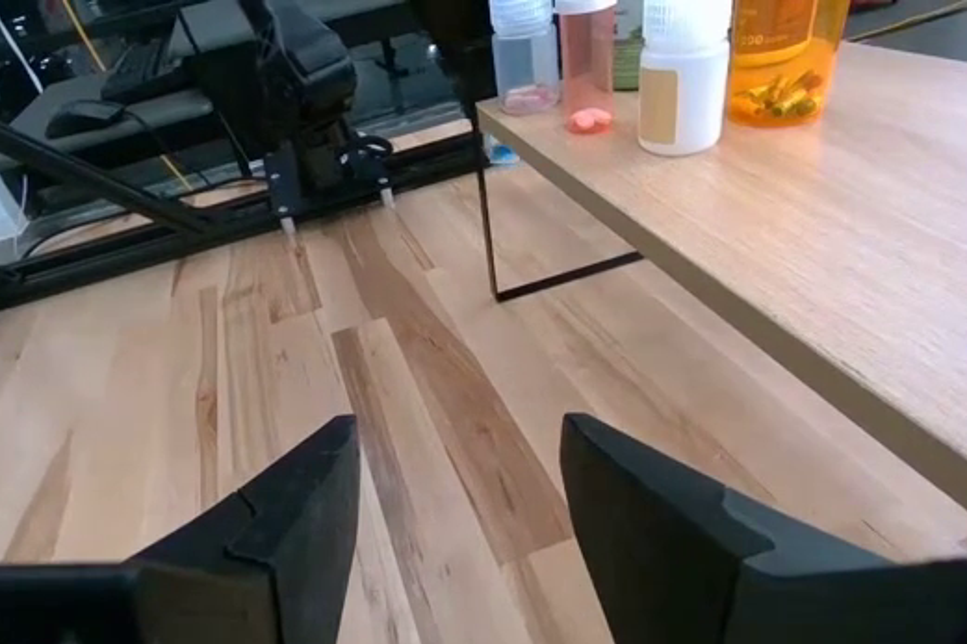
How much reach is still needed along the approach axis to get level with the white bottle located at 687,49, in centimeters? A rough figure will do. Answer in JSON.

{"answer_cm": 16}

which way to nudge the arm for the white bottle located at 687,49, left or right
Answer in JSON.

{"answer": "right"}

